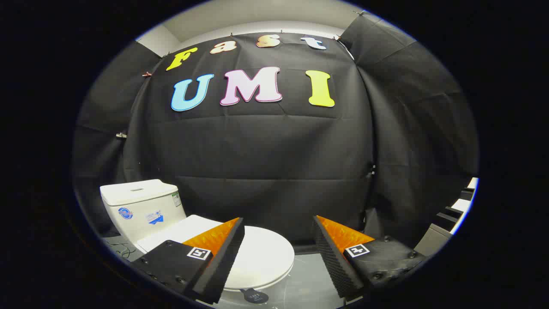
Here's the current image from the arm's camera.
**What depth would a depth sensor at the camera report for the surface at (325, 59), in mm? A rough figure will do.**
702 mm

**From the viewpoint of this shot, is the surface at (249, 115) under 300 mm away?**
No

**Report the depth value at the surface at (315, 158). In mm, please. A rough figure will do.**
729 mm

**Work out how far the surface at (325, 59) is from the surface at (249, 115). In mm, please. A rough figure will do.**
737 mm

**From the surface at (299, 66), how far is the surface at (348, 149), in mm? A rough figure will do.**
686 mm

